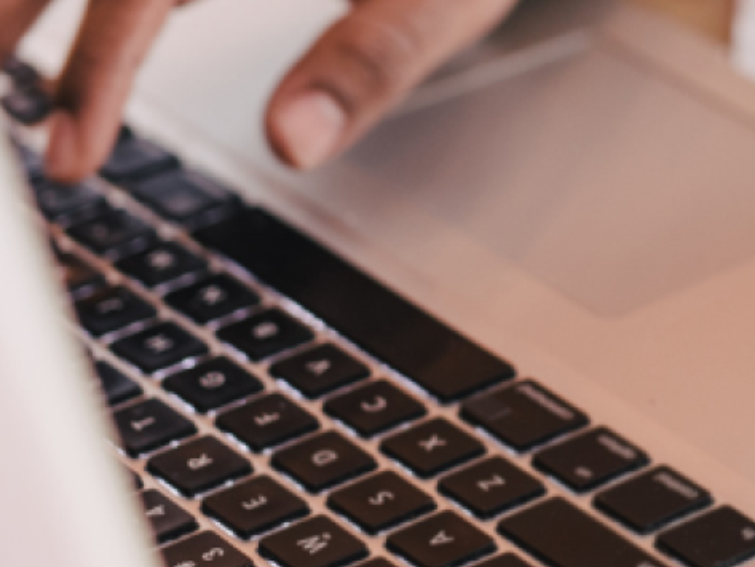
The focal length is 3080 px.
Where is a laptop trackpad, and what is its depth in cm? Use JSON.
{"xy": [605, 173], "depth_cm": 79.3}
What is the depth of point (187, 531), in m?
0.647
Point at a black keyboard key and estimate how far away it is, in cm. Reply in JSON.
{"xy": [356, 305], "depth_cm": 71.9}
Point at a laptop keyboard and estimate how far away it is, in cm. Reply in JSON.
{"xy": [348, 467], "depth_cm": 66.4}
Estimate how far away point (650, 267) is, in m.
0.747
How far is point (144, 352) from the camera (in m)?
0.706
